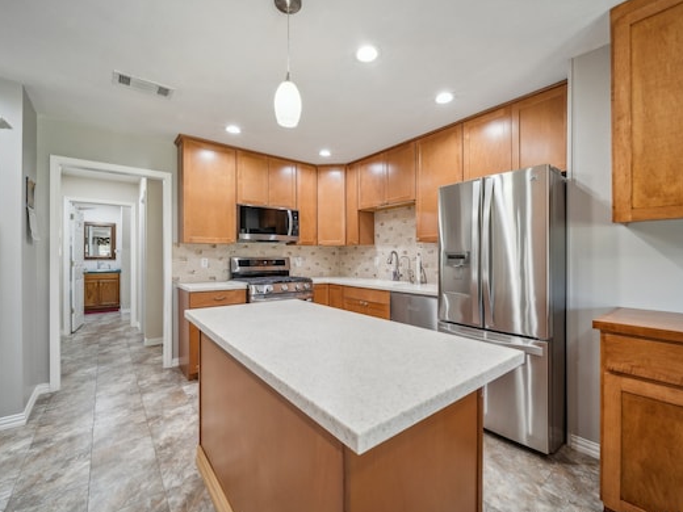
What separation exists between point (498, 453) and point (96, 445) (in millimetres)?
2599

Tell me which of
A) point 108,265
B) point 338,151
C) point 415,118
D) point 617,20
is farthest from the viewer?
point 108,265

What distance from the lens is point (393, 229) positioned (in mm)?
4000

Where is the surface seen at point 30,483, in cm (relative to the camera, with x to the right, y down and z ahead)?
(-168, 123, 175)

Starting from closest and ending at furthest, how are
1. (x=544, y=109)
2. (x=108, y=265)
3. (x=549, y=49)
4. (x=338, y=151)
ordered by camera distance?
(x=549, y=49) < (x=544, y=109) < (x=338, y=151) < (x=108, y=265)

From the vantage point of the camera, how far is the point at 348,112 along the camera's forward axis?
2732 millimetres

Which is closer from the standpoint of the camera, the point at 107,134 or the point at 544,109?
the point at 544,109

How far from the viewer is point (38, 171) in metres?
2.86

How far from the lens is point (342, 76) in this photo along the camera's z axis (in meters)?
2.18

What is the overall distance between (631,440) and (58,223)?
4.38 metres

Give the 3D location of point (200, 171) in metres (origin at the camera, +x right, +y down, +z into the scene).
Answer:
(-1.51, -0.91, 3.43)

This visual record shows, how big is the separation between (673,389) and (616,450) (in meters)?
0.38

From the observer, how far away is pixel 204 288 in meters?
3.12

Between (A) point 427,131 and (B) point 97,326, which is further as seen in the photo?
(B) point 97,326

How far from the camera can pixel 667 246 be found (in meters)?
1.65

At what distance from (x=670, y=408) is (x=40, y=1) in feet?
11.3

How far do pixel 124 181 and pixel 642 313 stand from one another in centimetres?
691

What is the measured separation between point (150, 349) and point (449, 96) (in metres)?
4.53

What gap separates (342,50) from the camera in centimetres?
189

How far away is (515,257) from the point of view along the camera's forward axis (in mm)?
1999

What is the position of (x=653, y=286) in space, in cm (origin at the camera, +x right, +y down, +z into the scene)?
(174, 17, 169)

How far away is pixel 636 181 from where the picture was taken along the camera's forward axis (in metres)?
1.49

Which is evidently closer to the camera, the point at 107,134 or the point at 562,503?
the point at 562,503
